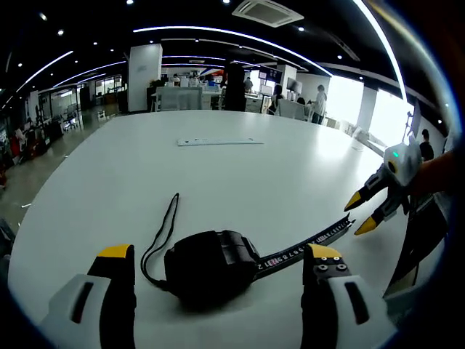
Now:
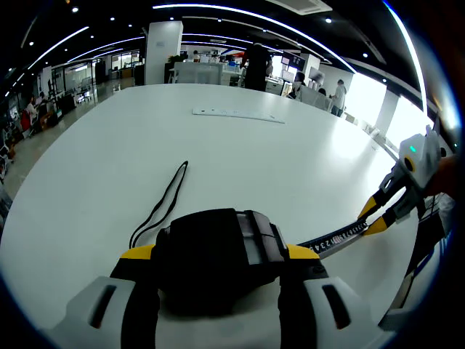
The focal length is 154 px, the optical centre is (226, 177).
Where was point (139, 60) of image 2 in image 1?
[121, 85]
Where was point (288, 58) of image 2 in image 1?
[265, 72]
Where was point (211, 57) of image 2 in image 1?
[190, 78]
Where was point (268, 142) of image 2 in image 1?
[249, 165]
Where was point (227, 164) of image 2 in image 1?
[213, 191]
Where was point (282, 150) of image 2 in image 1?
[262, 171]
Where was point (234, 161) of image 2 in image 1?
[219, 188]
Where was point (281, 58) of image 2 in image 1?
[258, 73]
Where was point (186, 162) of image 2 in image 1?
[177, 194]
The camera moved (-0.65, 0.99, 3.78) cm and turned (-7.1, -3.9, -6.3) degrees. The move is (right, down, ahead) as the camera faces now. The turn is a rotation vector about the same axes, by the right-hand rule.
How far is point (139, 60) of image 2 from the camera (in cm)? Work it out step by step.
Match in image 1: (121, 85)
Lens distortion: too large to triangulate
Estimated depth ≈ 347.3 cm
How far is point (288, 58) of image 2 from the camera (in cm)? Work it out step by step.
Match in image 1: (265, 72)
Lens distortion: too large to triangulate
Estimated depth ≈ 249.4 cm
